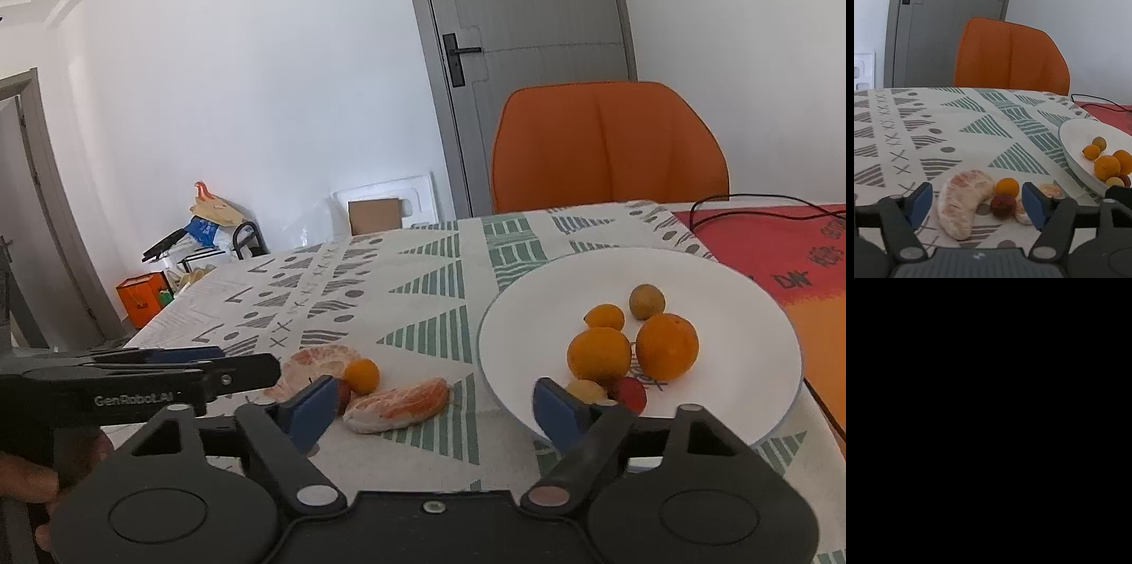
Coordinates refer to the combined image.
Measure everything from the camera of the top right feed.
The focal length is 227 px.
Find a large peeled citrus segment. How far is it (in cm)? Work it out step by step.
Pixel: (963, 208)
Endpoints: (940, 190), (976, 209)
Apparent size = sqrt((976 - 940)**2 + (209 - 190)**2) = 41 px
Real size ~ 3.8 cm
Depth = focal length * real size / apparent size = 227 * 3.8 / 41 = 21.0 cm
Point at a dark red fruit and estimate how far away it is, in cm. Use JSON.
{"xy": [1002, 205], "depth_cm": 20.3}
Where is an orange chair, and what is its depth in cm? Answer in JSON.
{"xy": [1011, 57], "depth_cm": 79.8}
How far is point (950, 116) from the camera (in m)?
0.364
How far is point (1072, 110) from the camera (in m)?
0.489
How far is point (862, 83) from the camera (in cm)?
144.1
